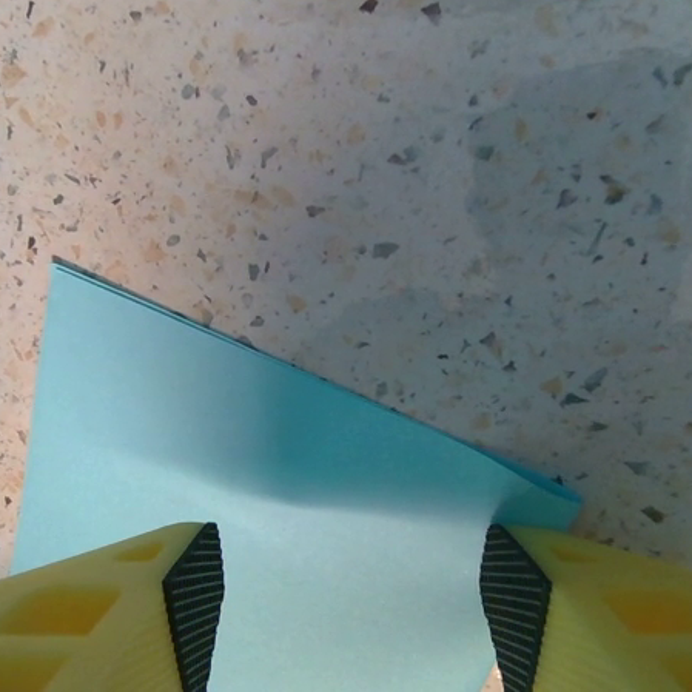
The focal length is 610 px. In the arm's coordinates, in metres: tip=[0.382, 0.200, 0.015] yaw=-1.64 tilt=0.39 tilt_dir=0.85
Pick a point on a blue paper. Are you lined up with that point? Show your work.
Blue paper: at (352, 510)
Spot straight below the gripper: (366, 530)
Offset right in the image ~ -0.002 m
Offset up in the image ~ 0.004 m
Image right, in the arm's axes = (cos(yaw), sin(yaw)) = (cos(-1.64), sin(-1.64)) = (-0.069, -0.998)
Image up, in the arm's axes = (-sin(yaw), cos(yaw)) = (0.998, -0.069)
Move = offset right * image right + offset up * image up = -0.002 * (-0.069, -0.998) + 0.004 * (0.998, -0.069) = (0.004, 0.002) m
Goal = tip + move = (0.382, 0.200) + (0.004, 0.002) = (0.386, 0.202) m
Distance to move = sqrt(0.004**2 + 0.002**2) = 0.004 m
Lined up (within 0.02 m)? 0.004 < 0.02, so yes
